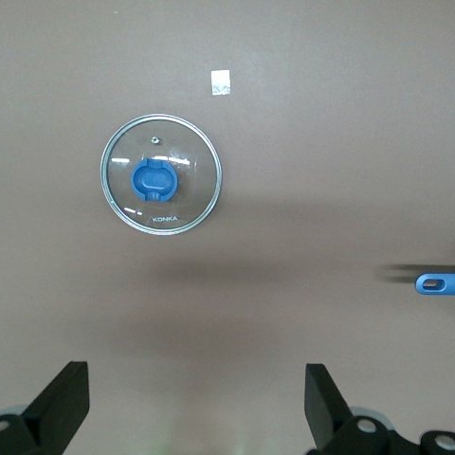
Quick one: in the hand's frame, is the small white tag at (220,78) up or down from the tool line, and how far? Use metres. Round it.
It's 0.24 m up in the gripper's frame.
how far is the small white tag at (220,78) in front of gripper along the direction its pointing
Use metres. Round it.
About 0.35 m.
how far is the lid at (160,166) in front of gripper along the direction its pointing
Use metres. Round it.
About 0.33 m.
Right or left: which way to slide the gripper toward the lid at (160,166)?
I'm going with left.
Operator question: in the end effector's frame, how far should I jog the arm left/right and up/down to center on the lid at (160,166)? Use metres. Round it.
The gripper should go 0.07 m left and 0.12 m up.
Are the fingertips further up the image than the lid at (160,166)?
No.
